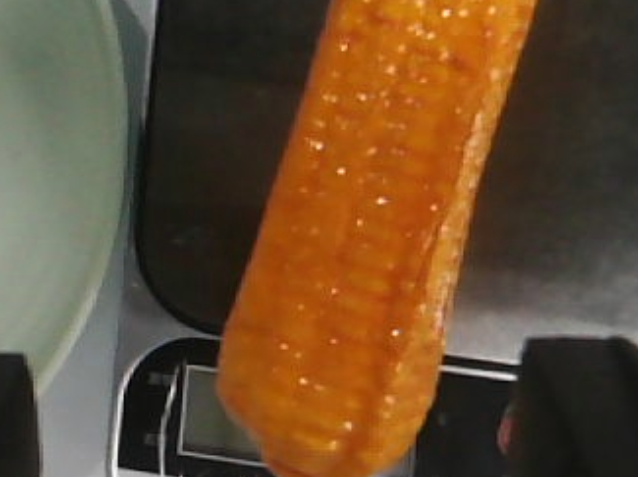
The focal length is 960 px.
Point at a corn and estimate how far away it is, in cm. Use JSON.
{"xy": [332, 338], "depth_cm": 17.0}
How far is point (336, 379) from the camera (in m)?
0.170
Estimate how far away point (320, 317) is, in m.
0.170
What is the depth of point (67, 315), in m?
0.229
